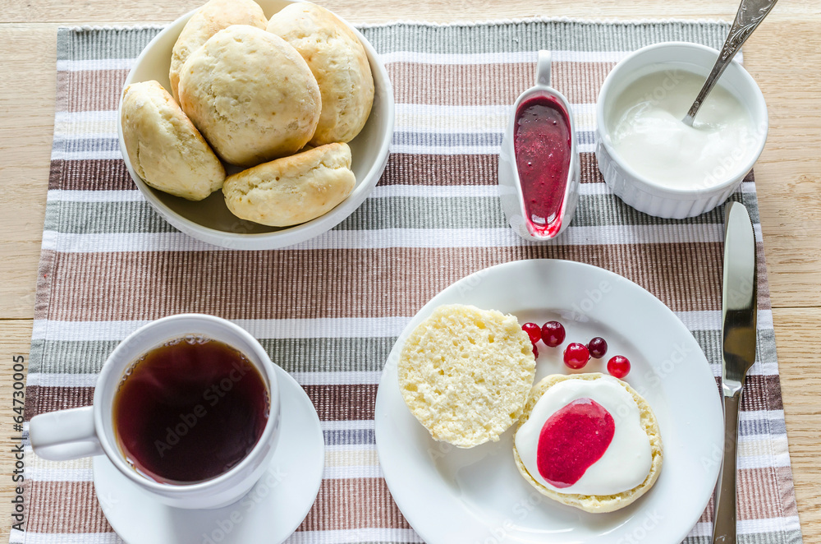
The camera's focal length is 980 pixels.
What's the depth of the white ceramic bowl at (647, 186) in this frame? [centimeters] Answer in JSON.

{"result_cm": 51.2}

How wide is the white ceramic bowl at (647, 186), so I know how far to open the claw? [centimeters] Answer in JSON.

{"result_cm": 9.1}

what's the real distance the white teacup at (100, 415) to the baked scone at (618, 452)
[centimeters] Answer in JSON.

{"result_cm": 25.0}

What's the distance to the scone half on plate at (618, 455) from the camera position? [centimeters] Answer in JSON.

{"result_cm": 49.0}

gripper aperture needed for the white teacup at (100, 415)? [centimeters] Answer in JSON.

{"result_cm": 8.1}

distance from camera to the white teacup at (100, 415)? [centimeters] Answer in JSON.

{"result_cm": 42.6}

